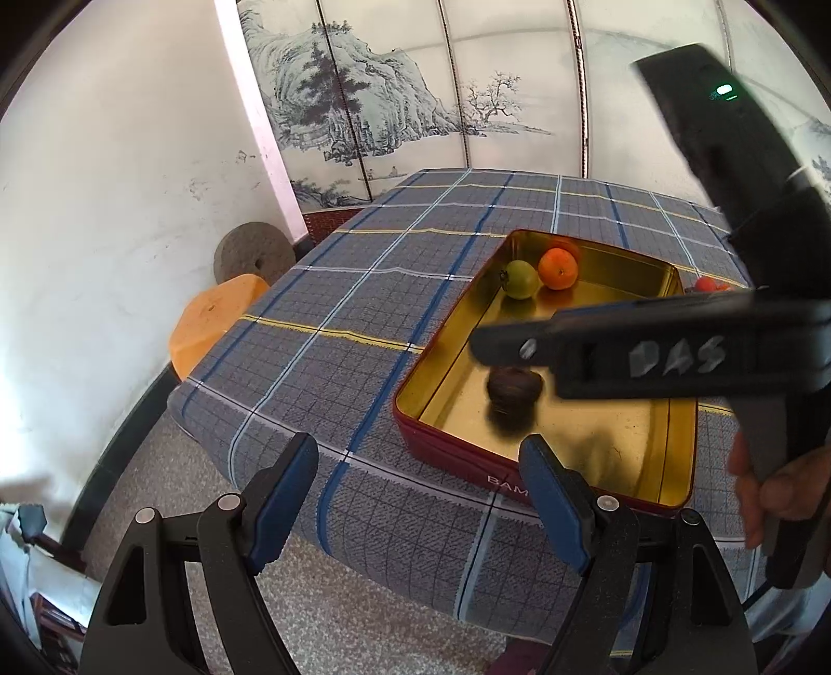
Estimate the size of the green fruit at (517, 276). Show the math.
Actual size ≈ 3.7 cm
Edges: (510, 261), (528, 298)
Size in the image = √((528 - 510)² + (298 - 261)²) = 41 px
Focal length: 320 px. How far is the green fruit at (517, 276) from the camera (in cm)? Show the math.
Depth = focal length · actual size / size in the image = 320 · 3.7 / 41 = 28.9 cm
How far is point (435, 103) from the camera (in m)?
0.942
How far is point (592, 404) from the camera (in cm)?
20.1
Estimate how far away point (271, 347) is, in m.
0.312
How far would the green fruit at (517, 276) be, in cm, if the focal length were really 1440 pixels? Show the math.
Depth = focal length · actual size / size in the image = 1440 · 3.7 / 41 = 130.0 cm
